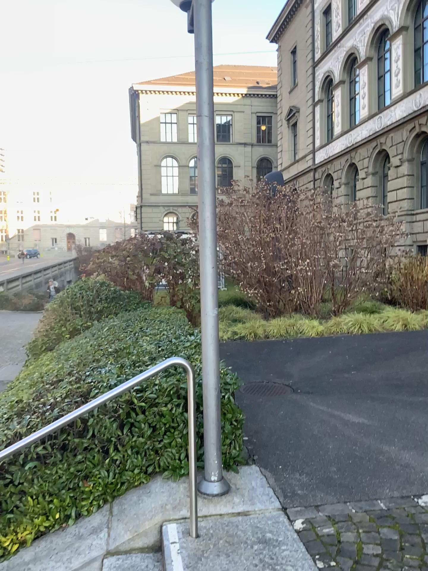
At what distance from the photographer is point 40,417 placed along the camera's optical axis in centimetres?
367

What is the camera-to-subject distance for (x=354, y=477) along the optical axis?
316 cm

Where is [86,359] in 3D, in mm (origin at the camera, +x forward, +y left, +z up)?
(4648, 1226, -776)

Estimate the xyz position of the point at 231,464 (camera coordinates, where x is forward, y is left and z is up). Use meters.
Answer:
(3.34, -0.13, -1.29)

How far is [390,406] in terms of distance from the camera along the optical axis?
4.67m

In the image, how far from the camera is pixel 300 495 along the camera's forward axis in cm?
296

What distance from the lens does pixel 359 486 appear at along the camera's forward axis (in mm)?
3041

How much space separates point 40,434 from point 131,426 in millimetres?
1112

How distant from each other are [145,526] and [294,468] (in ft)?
3.71

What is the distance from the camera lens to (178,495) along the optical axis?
2.98 meters

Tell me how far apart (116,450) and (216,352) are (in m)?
1.13

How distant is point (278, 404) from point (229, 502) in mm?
2087

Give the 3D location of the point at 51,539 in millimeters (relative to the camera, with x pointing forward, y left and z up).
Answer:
(3084, 1044, -1680)

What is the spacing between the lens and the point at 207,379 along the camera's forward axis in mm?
3021

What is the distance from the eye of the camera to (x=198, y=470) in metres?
3.25

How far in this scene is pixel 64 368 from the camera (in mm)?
4637
